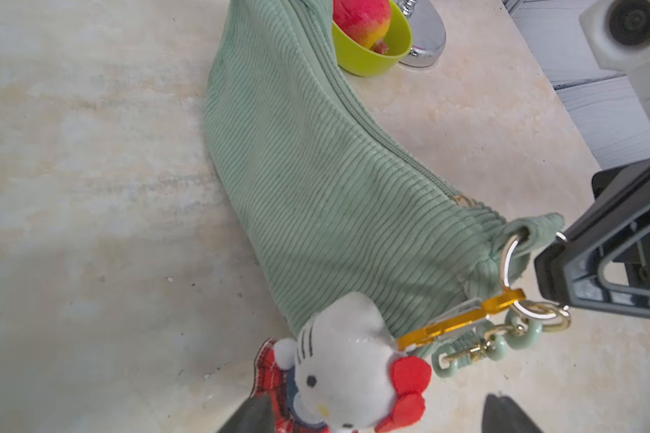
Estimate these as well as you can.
**Work out how far the gripper fingertips are from the ribbed fabric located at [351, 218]. Answer in metres. No need to be exact. Number only.**
0.09

